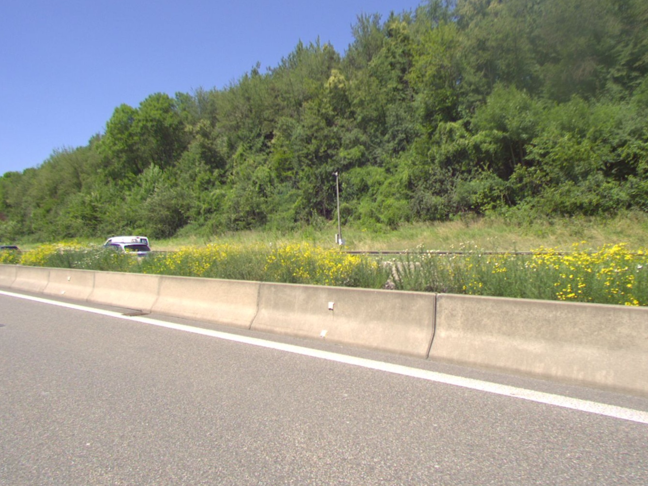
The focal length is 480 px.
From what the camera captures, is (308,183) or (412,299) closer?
(412,299)

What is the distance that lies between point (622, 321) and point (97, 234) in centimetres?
8533

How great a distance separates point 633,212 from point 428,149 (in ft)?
49.6

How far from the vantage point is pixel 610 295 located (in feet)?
18.5

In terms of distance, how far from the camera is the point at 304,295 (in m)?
7.75

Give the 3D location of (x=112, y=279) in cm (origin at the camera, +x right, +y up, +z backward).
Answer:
(-540, -91, -1240)

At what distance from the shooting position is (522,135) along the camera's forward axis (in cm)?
3228

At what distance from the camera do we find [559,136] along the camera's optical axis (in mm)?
29958

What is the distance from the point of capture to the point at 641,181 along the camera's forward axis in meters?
26.8

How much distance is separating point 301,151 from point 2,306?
44724 millimetres

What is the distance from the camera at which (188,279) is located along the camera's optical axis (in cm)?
1001

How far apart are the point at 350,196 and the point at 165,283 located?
34.4m

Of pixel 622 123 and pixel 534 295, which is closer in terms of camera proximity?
pixel 534 295

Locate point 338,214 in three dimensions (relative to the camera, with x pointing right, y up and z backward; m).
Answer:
(1.27, 2.45, -42.44)

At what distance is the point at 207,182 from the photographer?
62452 mm

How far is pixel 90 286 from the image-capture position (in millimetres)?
13292

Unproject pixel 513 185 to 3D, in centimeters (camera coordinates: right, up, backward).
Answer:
(1318, 389, -3349)

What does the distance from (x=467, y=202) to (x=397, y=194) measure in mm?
9385

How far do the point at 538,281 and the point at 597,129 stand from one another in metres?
27.7

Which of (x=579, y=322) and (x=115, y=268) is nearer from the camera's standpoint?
(x=579, y=322)

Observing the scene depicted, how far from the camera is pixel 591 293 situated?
5.67 meters

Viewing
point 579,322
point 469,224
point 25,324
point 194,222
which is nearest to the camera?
point 579,322

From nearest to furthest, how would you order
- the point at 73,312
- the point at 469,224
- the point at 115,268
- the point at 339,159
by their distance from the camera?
the point at 73,312 → the point at 115,268 → the point at 469,224 → the point at 339,159
